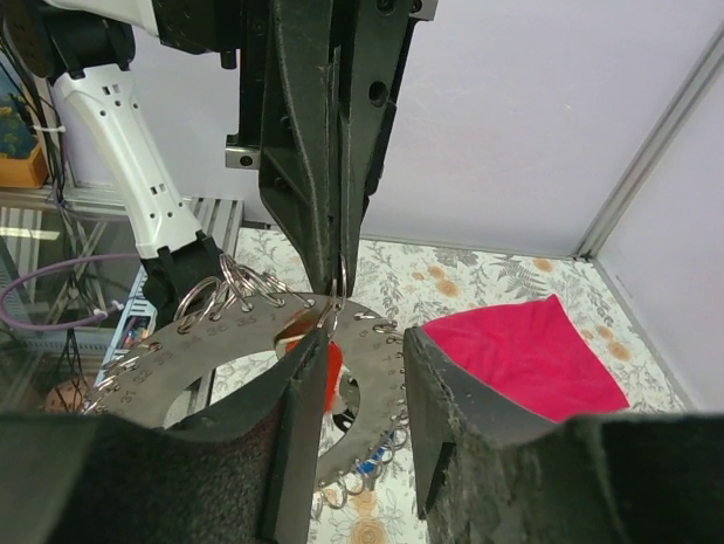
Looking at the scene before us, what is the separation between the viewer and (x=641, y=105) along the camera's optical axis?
77.9 centimetres

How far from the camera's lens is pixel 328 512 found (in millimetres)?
479

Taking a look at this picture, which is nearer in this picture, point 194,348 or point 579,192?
point 194,348

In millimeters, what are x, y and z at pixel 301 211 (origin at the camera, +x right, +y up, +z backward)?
(-26, 26, -200)

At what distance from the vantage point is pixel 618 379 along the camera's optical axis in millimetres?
703

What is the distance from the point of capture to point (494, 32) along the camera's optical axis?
2.251ft

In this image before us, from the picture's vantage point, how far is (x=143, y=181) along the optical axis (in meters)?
0.483

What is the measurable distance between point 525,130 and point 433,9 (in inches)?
26.38

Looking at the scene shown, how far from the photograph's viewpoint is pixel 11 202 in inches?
29.36

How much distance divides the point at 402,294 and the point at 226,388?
1.047ft

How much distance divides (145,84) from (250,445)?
0.785m

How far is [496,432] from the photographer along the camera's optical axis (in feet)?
0.219

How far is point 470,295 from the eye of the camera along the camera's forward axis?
0.786 m

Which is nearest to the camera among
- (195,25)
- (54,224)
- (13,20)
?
(195,25)

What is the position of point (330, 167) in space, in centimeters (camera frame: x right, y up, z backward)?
(-1.2, 3.9, -17.5)

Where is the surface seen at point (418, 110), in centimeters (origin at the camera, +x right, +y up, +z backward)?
(9.3, 26.8, -76.2)

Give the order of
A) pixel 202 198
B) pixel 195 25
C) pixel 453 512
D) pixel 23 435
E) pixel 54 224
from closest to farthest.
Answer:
pixel 23 435, pixel 453 512, pixel 195 25, pixel 54 224, pixel 202 198

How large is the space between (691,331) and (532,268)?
276 mm

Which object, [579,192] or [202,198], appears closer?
[202,198]

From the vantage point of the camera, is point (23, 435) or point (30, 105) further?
point (30, 105)

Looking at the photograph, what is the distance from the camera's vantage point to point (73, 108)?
1.479 ft

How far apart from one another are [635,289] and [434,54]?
1.878 ft

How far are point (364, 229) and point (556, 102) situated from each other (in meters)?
0.412
